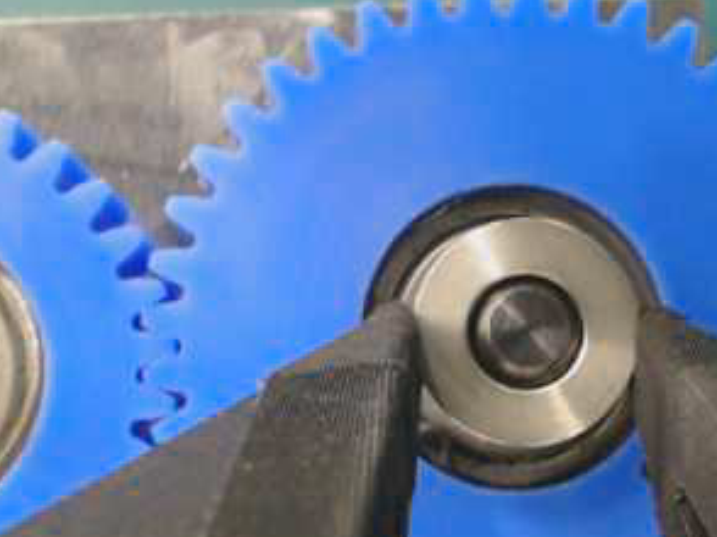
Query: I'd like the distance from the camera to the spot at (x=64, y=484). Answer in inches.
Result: Approx. 6.9 inches
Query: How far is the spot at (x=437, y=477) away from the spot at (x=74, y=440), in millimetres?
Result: Approx. 42 millimetres
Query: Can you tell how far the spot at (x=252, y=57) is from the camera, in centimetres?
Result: Approx. 22.2 centimetres
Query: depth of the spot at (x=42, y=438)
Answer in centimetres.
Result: Approx. 17.6 centimetres
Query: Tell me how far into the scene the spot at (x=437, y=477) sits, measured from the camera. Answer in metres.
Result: Approx. 0.184 metres
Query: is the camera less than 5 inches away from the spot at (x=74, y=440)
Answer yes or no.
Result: No
